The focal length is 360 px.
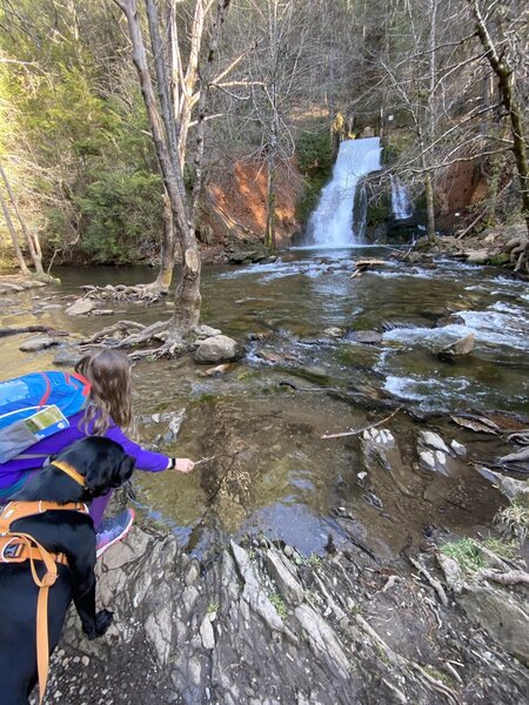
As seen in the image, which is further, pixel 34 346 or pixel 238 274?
pixel 238 274

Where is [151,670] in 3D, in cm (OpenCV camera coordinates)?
(-52, 146, 165)

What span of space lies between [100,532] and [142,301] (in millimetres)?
7986

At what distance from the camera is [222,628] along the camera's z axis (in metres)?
1.83

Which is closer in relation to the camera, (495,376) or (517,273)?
(495,376)

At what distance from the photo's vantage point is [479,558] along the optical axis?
84.1 inches

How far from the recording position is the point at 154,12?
431cm

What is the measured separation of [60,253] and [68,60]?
810 cm

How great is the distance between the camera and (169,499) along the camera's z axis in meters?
2.74

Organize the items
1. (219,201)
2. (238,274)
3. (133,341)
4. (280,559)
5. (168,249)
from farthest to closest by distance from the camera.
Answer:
(219,201) > (238,274) > (168,249) > (133,341) > (280,559)

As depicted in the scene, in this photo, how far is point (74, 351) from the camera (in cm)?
600

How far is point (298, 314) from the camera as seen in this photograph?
791cm

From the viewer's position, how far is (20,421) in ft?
5.28

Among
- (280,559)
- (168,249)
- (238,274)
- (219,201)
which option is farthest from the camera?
(219,201)

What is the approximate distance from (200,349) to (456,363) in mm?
3791

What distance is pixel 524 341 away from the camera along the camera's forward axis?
5855 millimetres

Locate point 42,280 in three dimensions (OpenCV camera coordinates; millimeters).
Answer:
(-8103, -2644, 13117)

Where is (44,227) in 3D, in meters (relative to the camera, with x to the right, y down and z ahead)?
(-9.39, -5.34, 15.29)

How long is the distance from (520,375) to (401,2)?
67.8 feet

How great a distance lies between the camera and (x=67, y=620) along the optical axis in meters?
1.83

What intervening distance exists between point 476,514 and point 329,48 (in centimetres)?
2317

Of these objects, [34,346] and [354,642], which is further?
[34,346]

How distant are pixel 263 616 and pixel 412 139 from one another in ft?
74.2
